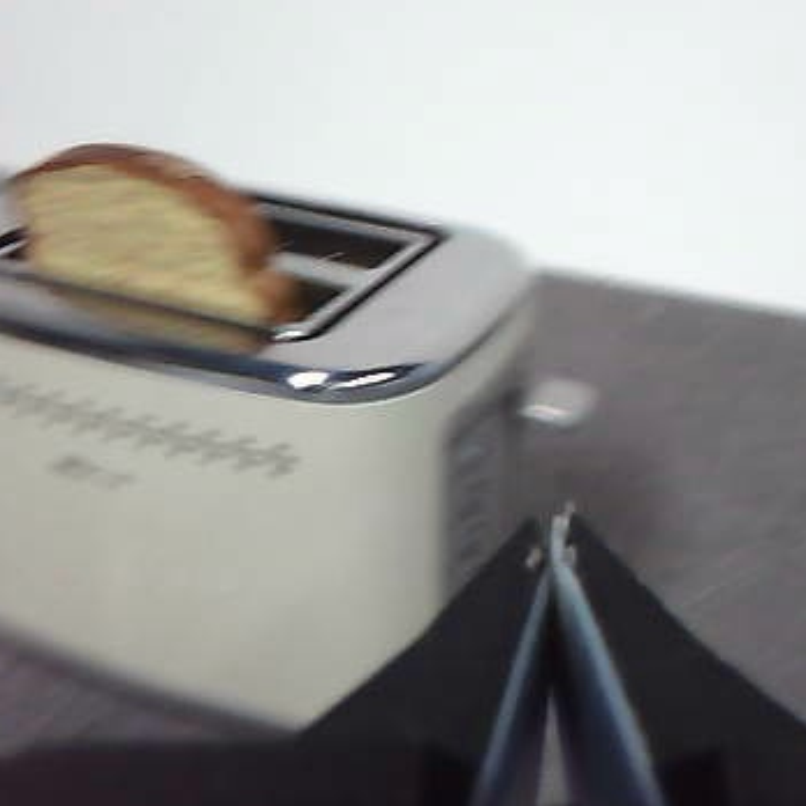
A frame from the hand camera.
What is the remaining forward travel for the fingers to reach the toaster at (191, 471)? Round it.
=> 9 inches.
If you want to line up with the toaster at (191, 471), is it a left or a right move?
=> Left.
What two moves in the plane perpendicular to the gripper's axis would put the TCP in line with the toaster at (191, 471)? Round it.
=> Left 5 inches, then down 4 inches.
